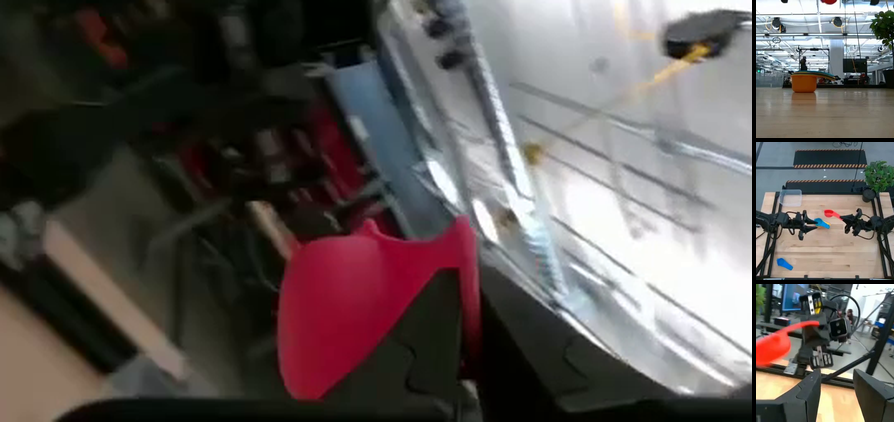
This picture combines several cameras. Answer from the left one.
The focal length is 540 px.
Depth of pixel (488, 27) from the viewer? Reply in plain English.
It's about 4.15m away.

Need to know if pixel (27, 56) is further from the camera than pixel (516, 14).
nope

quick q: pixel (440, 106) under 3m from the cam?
nope

